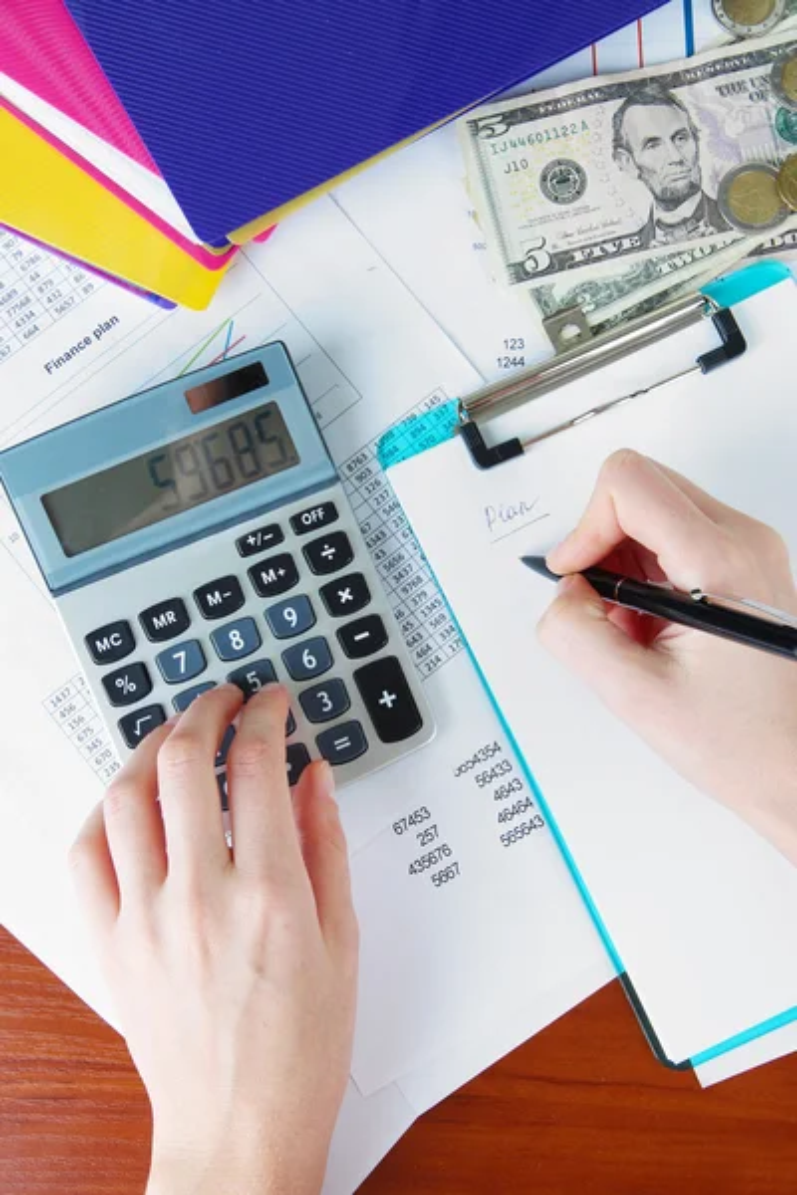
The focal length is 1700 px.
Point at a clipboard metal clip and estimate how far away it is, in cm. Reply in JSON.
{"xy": [588, 365], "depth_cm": 62.0}
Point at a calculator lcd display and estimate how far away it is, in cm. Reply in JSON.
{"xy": [170, 478], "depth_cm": 60.6}
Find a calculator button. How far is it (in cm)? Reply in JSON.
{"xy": [389, 700], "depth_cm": 60.5}
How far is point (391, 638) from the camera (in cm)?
60.8
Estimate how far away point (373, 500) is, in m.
0.627
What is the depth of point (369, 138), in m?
0.604
